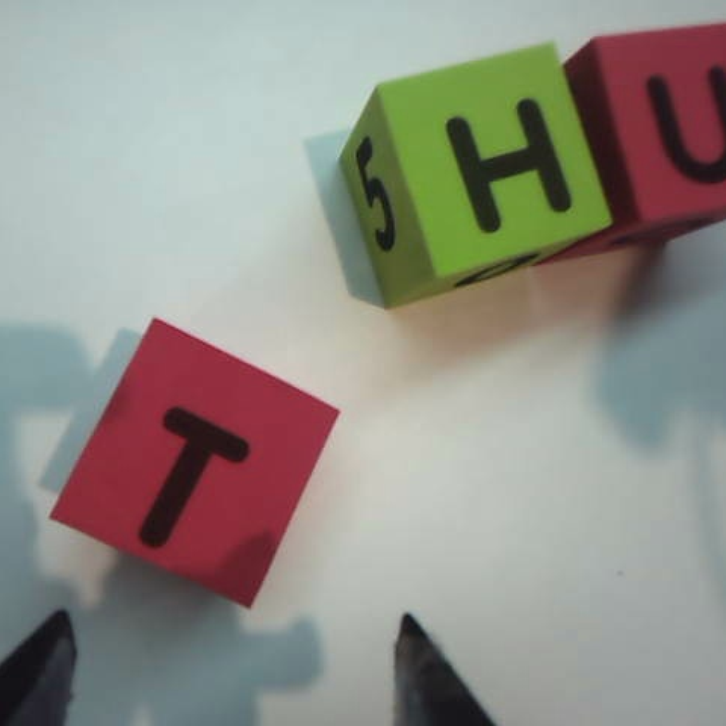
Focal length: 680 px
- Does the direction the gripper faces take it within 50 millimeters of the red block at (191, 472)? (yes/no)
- yes
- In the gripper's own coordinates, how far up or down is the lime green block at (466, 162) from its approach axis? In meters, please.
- Shift 0.040 meters up.
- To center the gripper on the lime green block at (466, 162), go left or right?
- Hmm, right.
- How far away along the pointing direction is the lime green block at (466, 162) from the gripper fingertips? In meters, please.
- About 0.113 meters along the axis.
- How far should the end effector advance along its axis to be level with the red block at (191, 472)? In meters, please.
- About 0.061 meters.
